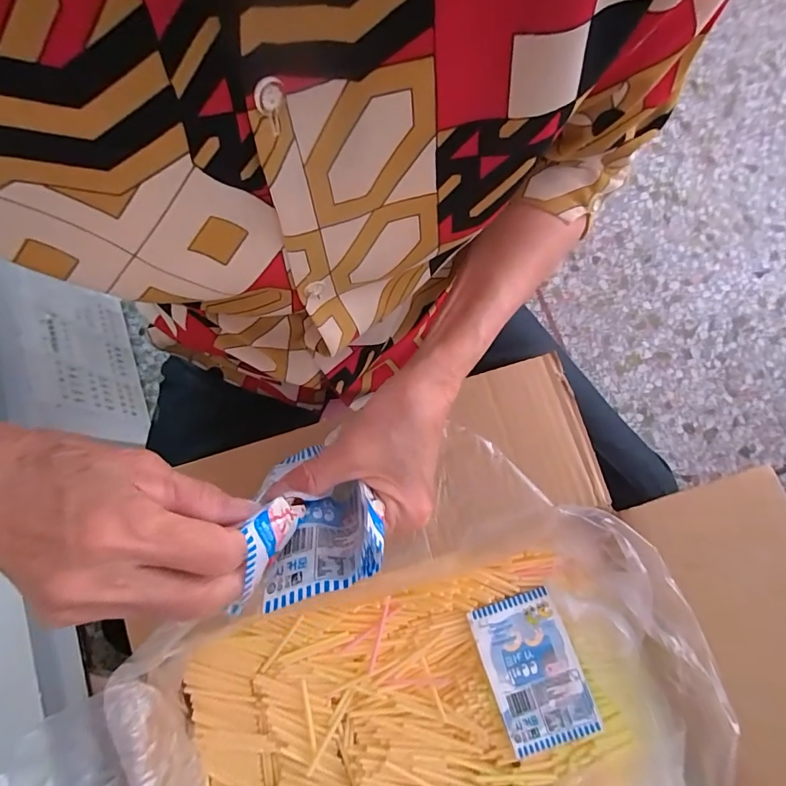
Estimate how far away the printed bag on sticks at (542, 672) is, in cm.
34.2
